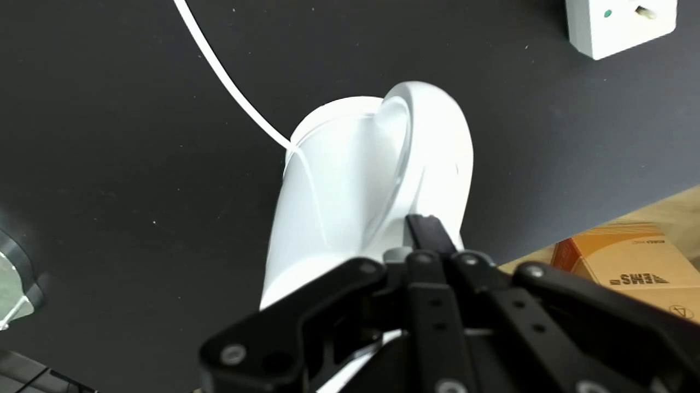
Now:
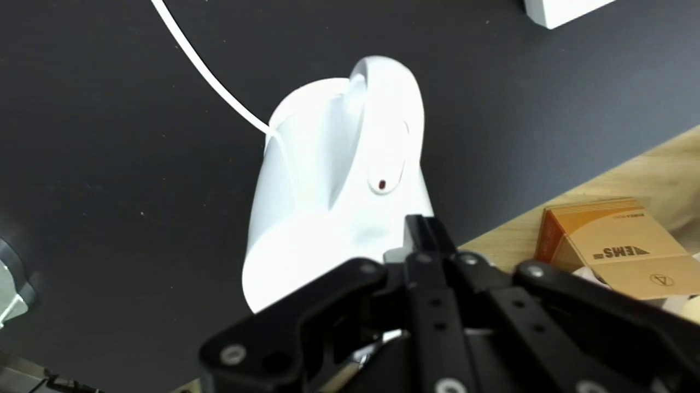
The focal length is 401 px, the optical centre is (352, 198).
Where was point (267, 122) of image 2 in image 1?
[288, 137]
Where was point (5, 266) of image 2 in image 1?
[13, 266]
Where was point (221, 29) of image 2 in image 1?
[248, 40]
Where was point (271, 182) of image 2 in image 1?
[292, 207]
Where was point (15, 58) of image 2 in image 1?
[35, 59]
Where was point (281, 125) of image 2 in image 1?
[305, 142]
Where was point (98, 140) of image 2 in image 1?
[115, 145]
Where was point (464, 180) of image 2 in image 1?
[489, 206]
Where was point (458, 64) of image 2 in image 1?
[493, 87]
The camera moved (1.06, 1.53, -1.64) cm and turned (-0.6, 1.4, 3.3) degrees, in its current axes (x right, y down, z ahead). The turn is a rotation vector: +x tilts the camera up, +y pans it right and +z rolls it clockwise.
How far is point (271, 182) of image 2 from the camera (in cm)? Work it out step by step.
In image 1: (292, 207)
Lens distortion: small
Corrected for the turn = (292, 207) rotated by (0.6, -1.4, -3.3) degrees = (282, 207)
Shift in y = 207 − 182 = 25 px
Pixels from centre = 207 − 198 = 9 px
Depth = (focal length × move down − pixels from centre × move ahead) / shift = (401 × 1.53 − 9 × (-1.64)) / 25 = (613.53 − (-14.76)) / 25 = 628.29 / 25 = 25.1 cm
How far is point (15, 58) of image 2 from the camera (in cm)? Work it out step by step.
In image 1: (35, 59)
Lens distortion: small
Corrected for the turn = (35, 59) rotated by (0.6, -1.4, -3.3) degrees = (10, 71)
Shift in y = 71 − 58 = 13 px
Pixels from centre = 71 − 198 = -127 px
Depth = (focal length × move down − pixels from centre × move ahead) / shift = (401 × 1.53 − (-127) × (-1.64)) / 13 = (613.53 − 208.28) / 13 = 405.25 / 13 = 31.2 cm
